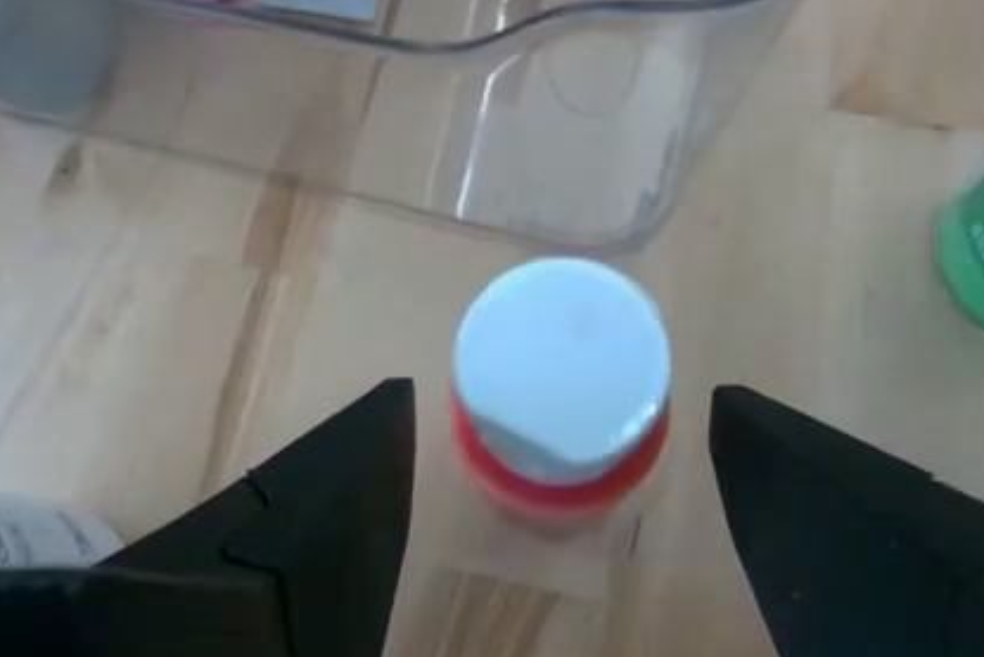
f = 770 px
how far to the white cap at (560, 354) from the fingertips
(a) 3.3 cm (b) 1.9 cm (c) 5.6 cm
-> b
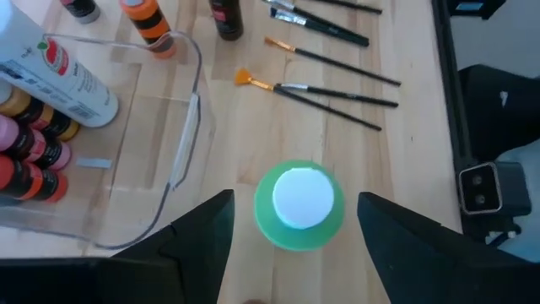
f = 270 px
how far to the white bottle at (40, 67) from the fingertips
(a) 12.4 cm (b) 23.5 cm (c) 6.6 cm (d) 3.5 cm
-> b
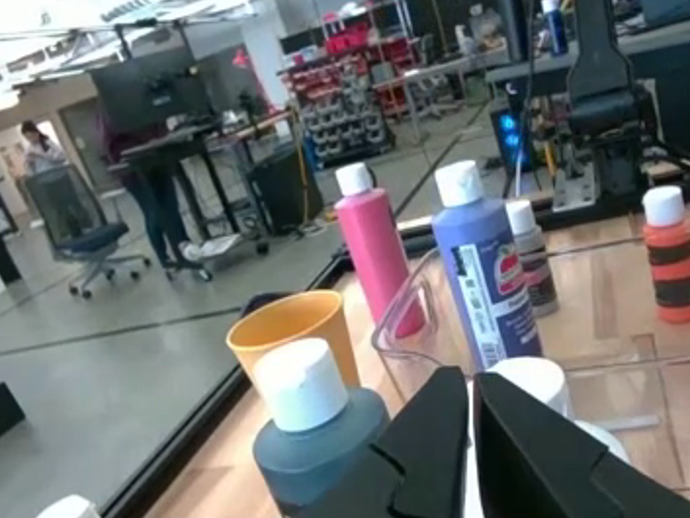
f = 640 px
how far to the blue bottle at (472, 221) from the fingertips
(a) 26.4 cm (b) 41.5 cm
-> a
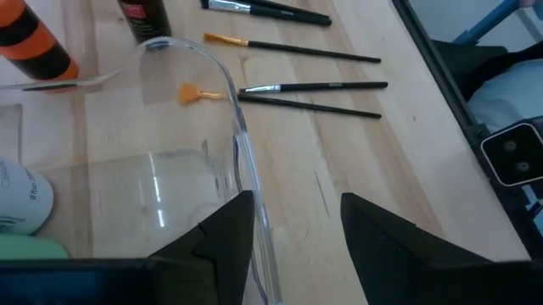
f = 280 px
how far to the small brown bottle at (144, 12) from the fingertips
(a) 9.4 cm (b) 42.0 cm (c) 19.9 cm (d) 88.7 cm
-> c
